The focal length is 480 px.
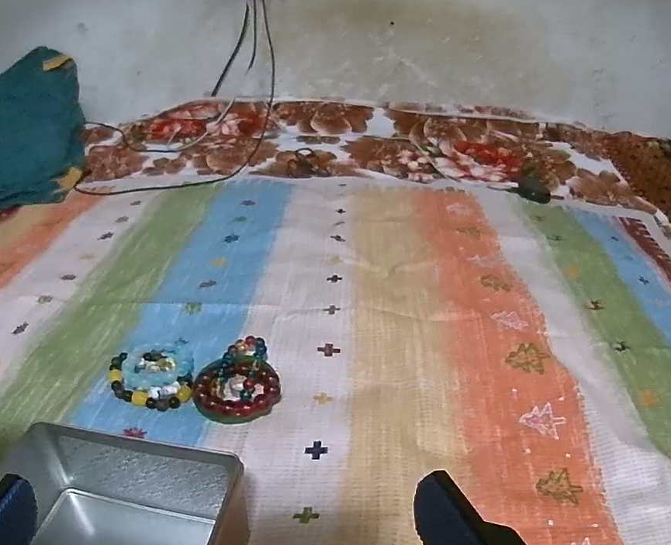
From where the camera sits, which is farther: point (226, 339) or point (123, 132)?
point (123, 132)

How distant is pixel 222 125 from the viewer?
1048mm

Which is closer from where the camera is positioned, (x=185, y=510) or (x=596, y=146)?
(x=185, y=510)

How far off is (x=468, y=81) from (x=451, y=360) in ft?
2.741

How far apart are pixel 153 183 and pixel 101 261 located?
0.305 meters

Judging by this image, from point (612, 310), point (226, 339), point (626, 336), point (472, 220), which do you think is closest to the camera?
point (226, 339)

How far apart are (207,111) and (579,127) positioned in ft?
2.931

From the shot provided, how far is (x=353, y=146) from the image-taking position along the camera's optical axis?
3.099 ft

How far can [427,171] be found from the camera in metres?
0.874

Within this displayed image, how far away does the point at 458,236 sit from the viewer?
647 millimetres

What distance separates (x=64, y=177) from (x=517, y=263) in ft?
2.750

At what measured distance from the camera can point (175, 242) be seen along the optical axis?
61.5cm

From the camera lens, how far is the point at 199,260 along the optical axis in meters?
0.569

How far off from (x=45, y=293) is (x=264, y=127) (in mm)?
669

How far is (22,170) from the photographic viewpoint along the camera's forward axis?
81.0 centimetres

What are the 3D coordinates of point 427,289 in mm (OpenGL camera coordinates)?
(100, -16, -510)

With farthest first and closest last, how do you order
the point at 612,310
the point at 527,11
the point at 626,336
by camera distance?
the point at 527,11, the point at 612,310, the point at 626,336

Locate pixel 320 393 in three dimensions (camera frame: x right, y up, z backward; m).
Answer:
(-0.011, -0.096, -0.373)

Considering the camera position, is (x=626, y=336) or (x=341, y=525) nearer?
(x=341, y=525)

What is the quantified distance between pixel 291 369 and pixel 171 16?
3.199 feet

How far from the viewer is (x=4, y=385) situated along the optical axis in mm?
350

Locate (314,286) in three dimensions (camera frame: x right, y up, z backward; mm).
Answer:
(-22, -15, -512)

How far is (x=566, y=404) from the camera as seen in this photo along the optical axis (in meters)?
0.372
